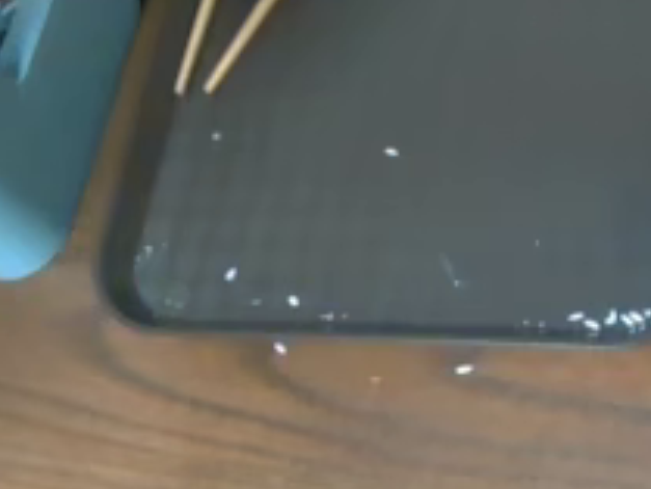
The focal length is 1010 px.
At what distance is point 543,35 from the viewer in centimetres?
47.4

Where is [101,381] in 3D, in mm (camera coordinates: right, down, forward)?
(-104, 66, 495)

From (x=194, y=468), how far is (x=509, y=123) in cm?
20.9

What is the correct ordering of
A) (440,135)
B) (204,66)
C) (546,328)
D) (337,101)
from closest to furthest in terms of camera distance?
(546,328) < (440,135) < (337,101) < (204,66)

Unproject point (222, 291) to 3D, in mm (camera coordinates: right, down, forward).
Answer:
(-46, 23, 487)

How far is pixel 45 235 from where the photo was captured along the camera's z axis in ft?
1.76

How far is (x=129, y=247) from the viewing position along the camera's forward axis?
1.711ft

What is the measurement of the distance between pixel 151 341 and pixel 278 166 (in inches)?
4.06

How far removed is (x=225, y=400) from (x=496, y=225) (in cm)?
14.4

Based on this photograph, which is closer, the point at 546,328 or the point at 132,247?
the point at 546,328

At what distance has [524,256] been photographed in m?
0.43

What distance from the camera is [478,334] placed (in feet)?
1.38

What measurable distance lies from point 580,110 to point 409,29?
0.343ft

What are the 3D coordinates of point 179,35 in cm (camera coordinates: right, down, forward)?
(-7.6, -11.1, 57.3)

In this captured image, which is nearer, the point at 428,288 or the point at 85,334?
the point at 428,288

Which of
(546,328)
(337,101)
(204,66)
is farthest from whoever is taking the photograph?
(204,66)

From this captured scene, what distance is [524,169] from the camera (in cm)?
44.7

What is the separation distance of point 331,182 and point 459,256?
8.0 cm

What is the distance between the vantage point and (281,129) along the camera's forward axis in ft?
1.69

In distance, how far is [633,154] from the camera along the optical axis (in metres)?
0.43

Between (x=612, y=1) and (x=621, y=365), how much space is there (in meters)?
0.18

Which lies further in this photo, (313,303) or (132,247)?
(132,247)

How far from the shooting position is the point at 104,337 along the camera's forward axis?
50.5 centimetres
